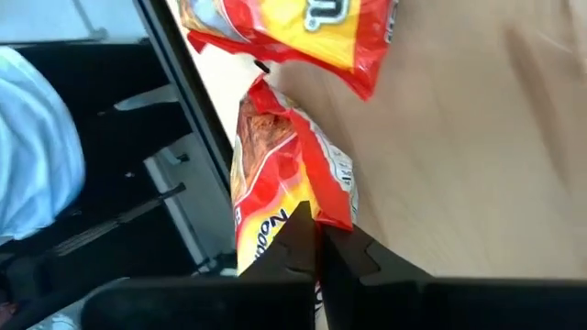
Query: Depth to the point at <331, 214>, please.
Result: 3.5 inches
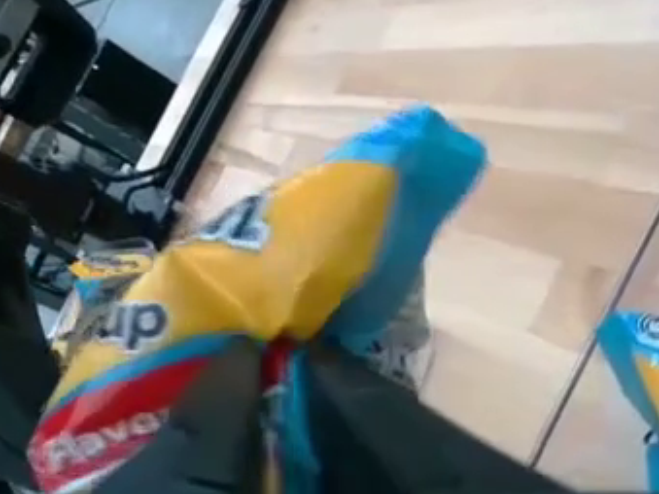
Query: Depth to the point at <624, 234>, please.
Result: 14.6 inches
